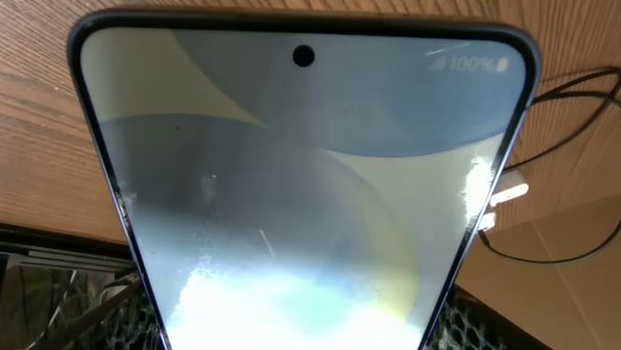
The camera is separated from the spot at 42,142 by 24.4 cm.
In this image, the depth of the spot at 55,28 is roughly 17.5 cm.
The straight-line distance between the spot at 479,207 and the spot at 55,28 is 21.5 cm.
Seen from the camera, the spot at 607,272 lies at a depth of 73.6 cm.
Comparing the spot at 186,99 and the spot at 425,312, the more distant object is the spot at 425,312.
